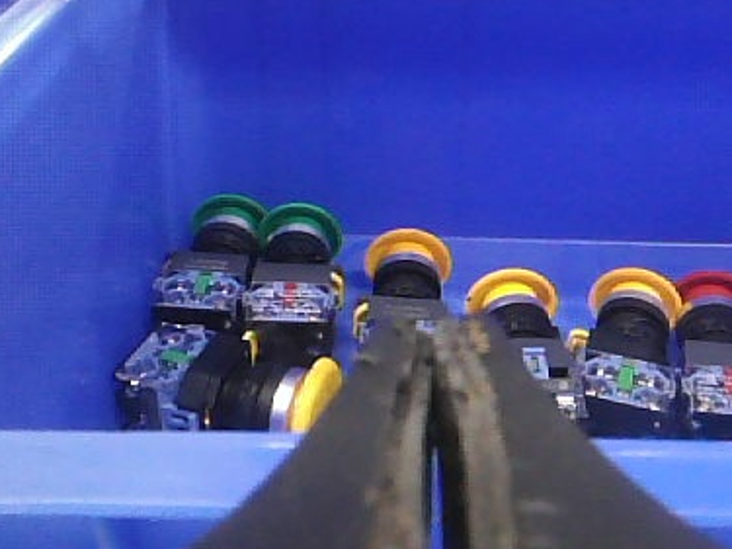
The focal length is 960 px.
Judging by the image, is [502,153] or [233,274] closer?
[233,274]

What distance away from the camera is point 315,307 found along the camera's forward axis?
0.383 m

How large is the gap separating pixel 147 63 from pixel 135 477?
27.7cm

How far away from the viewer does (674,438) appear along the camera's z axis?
0.347m

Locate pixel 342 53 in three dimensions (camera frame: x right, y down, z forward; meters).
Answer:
(-0.011, -0.097, 0.418)

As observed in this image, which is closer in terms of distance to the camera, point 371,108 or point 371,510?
point 371,510

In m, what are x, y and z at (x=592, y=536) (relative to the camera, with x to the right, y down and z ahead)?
(0.016, 0.018, 0.069)

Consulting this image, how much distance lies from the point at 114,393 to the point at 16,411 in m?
0.077

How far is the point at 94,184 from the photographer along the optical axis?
33.5 centimetres

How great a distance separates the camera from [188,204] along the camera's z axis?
43.8cm

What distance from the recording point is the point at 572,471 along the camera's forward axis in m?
0.079

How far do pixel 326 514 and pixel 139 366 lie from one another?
296 mm

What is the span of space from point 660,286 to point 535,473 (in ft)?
1.080

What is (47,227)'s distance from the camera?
297mm

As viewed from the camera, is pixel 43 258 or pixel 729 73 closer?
pixel 43 258

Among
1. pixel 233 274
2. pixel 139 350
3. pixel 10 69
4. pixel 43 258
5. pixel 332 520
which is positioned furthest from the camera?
pixel 233 274

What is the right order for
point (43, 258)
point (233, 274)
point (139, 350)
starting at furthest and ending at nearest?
point (233, 274) > point (139, 350) > point (43, 258)

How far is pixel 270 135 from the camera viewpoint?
1.450 ft

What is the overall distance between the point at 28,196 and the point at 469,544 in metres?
0.222

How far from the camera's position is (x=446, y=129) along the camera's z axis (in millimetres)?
436

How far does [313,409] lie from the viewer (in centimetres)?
34.0

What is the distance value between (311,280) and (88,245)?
97mm

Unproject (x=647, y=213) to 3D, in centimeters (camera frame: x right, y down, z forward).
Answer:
(13.5, -2.9, 45.5)
